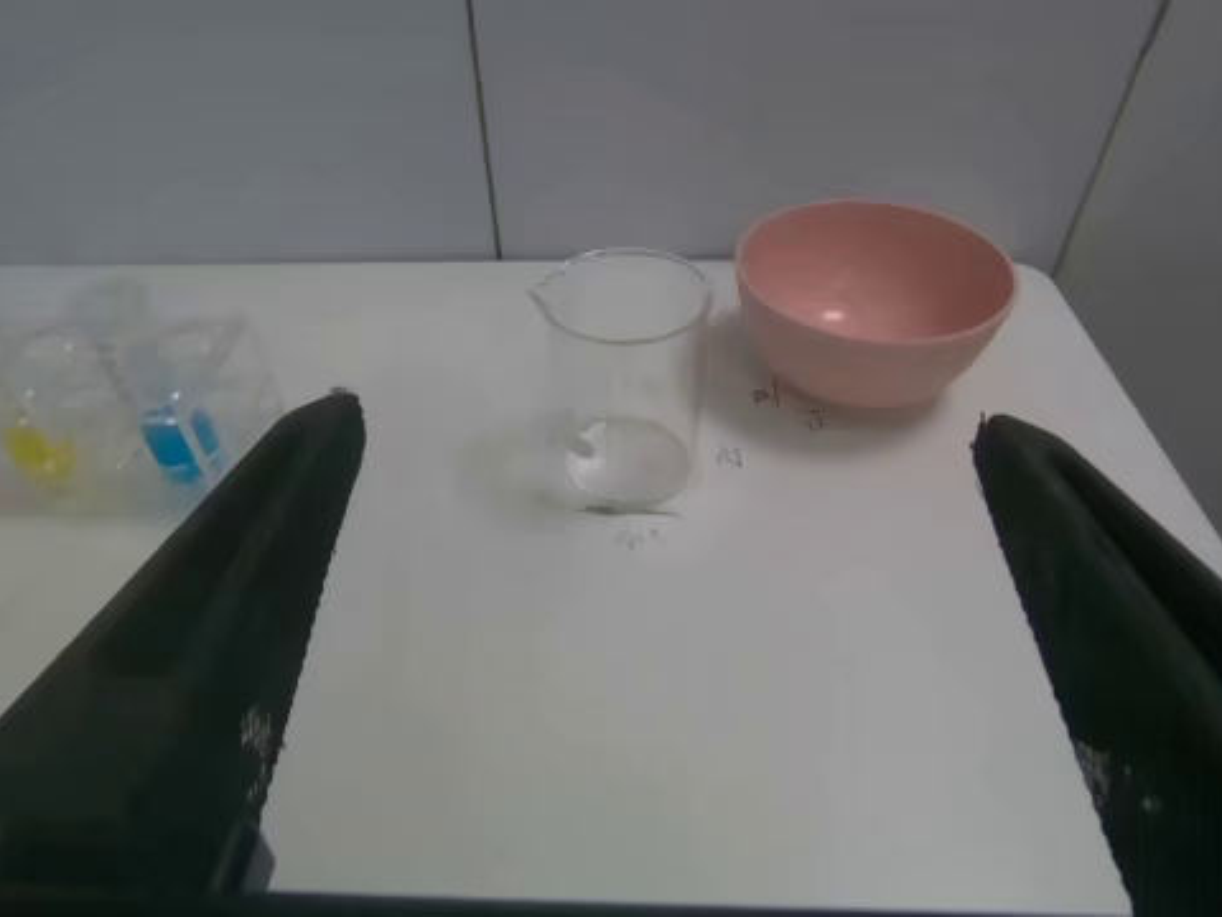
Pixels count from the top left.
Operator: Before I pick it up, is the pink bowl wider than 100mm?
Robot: yes
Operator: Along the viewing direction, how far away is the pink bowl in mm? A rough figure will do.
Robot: 505
